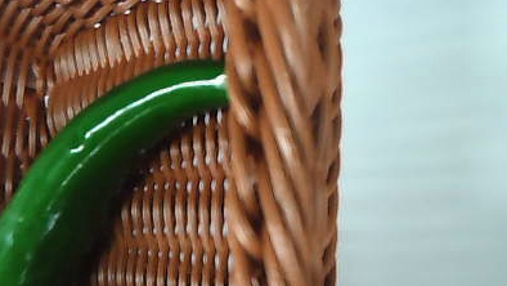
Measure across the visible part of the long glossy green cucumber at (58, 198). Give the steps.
Actual size ≈ 3.9 cm
Edges: (24, 175), (111, 235)
Size in the image = √((111 − 24)² + (235 − 175)²) = 106 px
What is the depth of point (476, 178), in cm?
21.9
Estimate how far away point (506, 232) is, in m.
0.209
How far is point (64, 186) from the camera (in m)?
0.188
